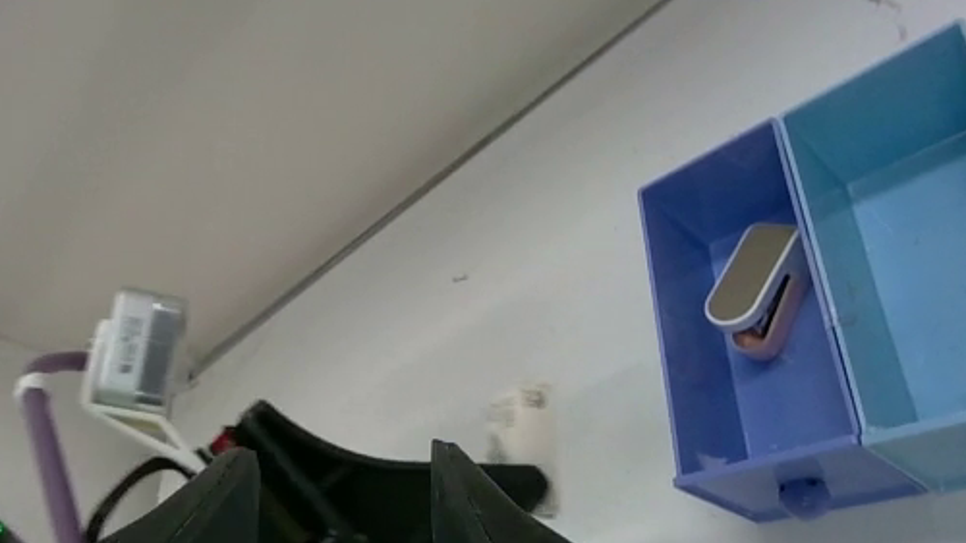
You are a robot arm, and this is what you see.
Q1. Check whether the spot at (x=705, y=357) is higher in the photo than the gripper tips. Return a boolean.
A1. true

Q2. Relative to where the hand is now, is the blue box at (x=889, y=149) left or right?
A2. right

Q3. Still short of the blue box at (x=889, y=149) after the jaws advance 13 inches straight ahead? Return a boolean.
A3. false

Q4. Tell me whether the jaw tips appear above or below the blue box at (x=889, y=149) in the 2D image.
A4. below

